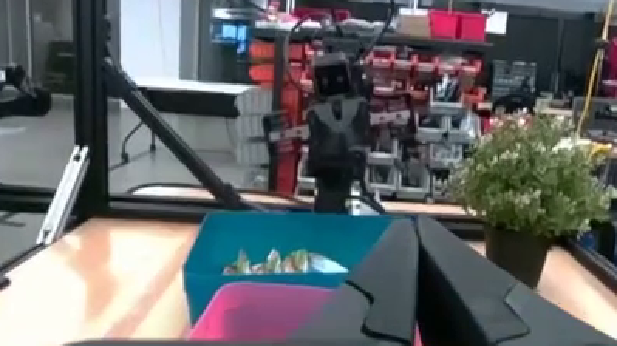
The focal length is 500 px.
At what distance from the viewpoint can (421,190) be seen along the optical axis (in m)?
2.308

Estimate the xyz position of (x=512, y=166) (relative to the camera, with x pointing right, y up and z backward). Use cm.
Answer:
(22.2, 0.7, -52.6)

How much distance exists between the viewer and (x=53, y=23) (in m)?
4.706

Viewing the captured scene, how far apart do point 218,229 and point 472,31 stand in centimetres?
192.9

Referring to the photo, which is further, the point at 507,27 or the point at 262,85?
the point at 507,27

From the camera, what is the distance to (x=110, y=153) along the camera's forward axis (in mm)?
795

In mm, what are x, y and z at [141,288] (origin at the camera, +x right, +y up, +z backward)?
(-181, -125, -576)

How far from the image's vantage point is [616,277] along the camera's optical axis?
60.5 cm

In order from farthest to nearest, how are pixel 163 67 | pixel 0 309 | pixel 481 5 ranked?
1. pixel 163 67
2. pixel 481 5
3. pixel 0 309

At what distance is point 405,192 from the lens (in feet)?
7.446

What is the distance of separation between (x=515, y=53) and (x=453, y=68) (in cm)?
204.5

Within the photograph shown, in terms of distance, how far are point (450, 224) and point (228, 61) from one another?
14.442 feet

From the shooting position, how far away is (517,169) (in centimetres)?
52.4

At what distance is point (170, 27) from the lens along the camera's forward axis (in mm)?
4914

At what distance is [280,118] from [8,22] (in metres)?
5.008

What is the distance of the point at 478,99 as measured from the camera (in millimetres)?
2270

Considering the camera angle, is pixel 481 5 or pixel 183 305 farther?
pixel 481 5

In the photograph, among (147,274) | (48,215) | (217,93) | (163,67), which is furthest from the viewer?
(163,67)

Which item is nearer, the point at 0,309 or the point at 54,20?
the point at 0,309

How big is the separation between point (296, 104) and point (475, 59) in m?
0.979

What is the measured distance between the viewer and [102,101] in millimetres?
759

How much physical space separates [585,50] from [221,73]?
3.275m

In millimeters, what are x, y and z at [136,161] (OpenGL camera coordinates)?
(-1212, 87, -3728)
